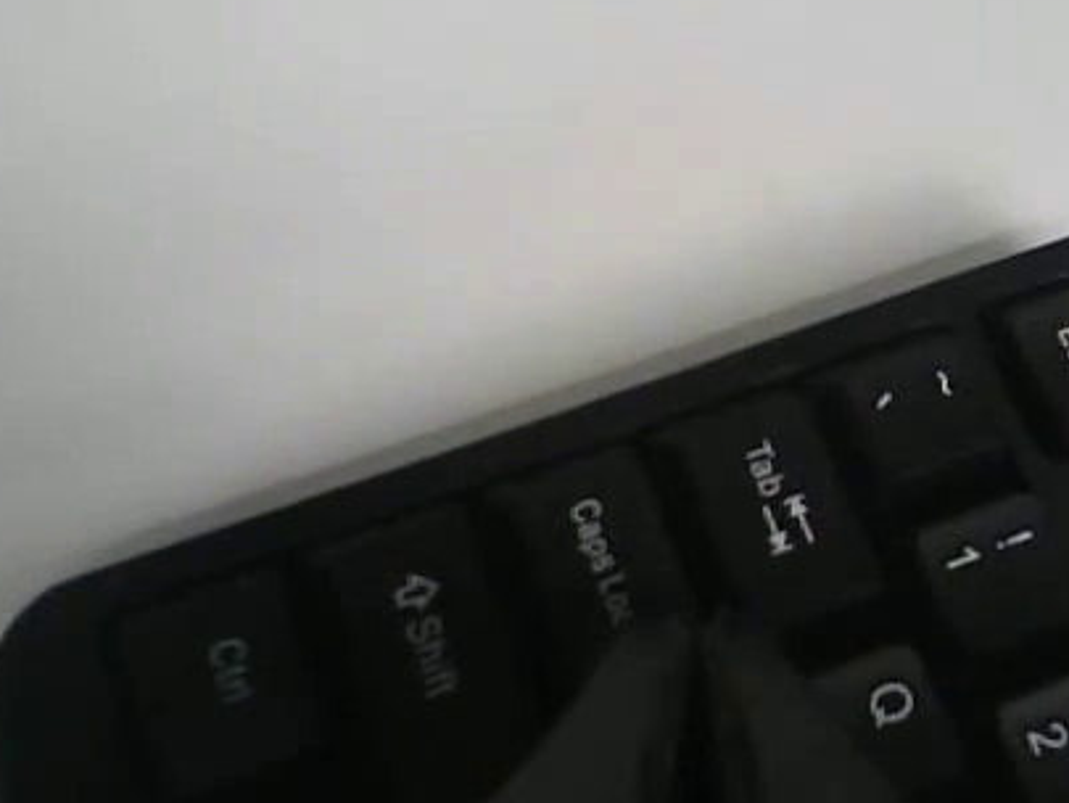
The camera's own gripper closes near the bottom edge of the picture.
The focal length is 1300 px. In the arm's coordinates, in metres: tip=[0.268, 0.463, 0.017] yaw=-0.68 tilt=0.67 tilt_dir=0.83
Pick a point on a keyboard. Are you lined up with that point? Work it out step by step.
Keyboard: at (1009, 497)
Spot straight below the gripper: (675, 787)
Error right in the image ~ 0.033 m
Error up in the image ~ 0.029 m
Image right, in the arm's axes = (cos(yaw), sin(yaw)) = (cos(-0.68), sin(-0.68)) = (0.778, -0.629)
Image up, in the arm's axes = (-sin(yaw), cos(yaw)) = (0.629, 0.778)
Move = error right * image right + error up * image up = 0.033 * (0.778, -0.629) + 0.029 * (0.629, 0.778) = (0.044, 0.002) m
Goal = tip + move = (0.268, 0.463) + (0.044, 0.002) = (0.312, 0.465) m
Length of the move = sqrt(0.044**2 + 0.002**2) = 0.044 m
Lined up (within 0.02 m)? 0.044 >= 0.02, so no
